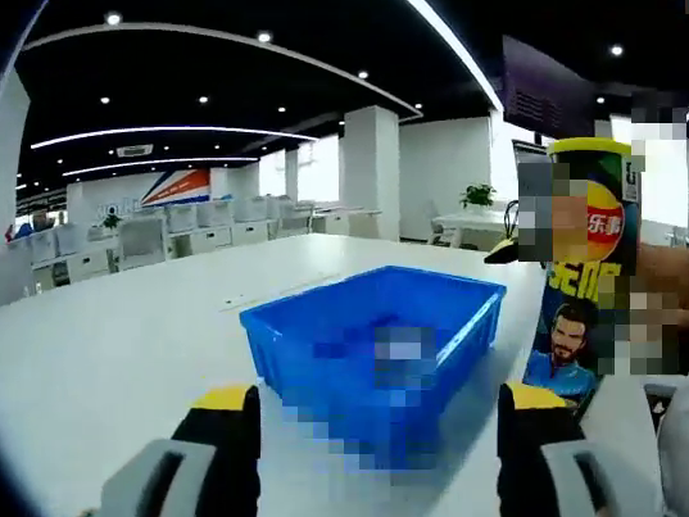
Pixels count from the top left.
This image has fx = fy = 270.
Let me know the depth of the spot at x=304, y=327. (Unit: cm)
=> 27
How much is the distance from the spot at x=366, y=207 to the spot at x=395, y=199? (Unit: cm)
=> 59
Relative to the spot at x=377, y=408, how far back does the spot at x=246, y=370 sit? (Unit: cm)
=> 14
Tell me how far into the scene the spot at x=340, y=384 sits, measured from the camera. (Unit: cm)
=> 13
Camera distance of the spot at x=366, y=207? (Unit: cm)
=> 430
